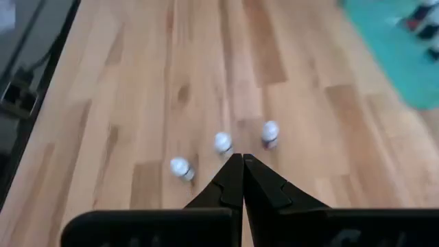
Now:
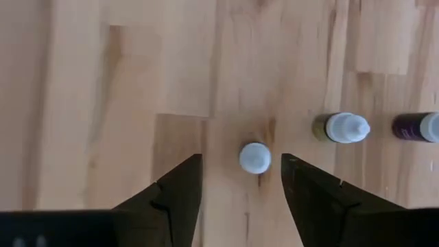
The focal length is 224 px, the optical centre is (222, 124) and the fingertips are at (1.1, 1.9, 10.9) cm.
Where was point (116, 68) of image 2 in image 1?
[114, 146]
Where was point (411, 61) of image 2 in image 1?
[262, 110]
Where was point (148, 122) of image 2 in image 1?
[129, 169]
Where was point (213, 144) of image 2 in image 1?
[165, 173]
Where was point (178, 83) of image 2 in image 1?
[146, 146]
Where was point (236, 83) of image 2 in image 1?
[176, 138]
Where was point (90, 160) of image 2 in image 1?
[94, 199]
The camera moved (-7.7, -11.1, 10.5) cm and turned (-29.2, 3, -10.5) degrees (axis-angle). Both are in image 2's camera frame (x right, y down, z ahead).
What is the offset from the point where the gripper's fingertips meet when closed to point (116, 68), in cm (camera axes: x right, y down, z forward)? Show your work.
Match in image 1: (114, 146)
Lens distortion: small
With the camera's turn undone = (114, 146) rotated by (29.2, -3, 10.5) degrees = (95, 0)
Parallax in y = 0 − 68 = -68 px
Pixels from centre = 0 − 124 = -124 px
Depth = (focal length × move down − pixels from centre × move ahead) ÷ parallax = (224 × (-11.1) − (-124) × 10.5) ÷ (-68) = (-2486.4 − (-1302)) ÷ (-68) = -1184.4 ÷ (-68) = 17.4 cm
Right of the camera = (x − centre x) × depth ÷ focal length = (116 − 222) × 17.4 ÷ 224 = -8.2 cm
Down from the camera = (y − centre y) × depth ÷ focal length = (68 − 124) × 17.4 ÷ 224 = -4.3 cm
Offset = (right, down, depth) − fingertips = (-8.2, -4.3, 17.4) − (1.1, 1.9, 10.9) = (-9.3, -6.2, 6.5) cm
Would closing now pinch that exact spot? no
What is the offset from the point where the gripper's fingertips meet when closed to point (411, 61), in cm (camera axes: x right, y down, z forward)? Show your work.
Match in image 1: (262, 110)
Lens distortion: small
With the camera's turn undone = (262, 110) rotated by (29.2, -3, 10.5) degrees = (270, -10)
Parallax in x = 270 − 411 = -141 px
Pixels from centre = 270 − 222 = 48 px
Depth = (focal length × move right − pixels from centre × move ahead) ÷ parallax = (224 × (-7.7) − 48 × 10.5) ÷ (-141) = (-1724.8 − 504) ÷ (-141) = -2228.8 ÷ (-141) = 15.8 cm
Right of the camera ≈ 13.5 cm
Down from the camera ≈ -4.5 cm
Offset = (right, down, depth) − fingertips = (13.5, -4.5, 15.8) − (1.1, 1.9, 10.9) = (12.4, -6.4, 4.9) cm
Would closing now pinch that exact spot? no
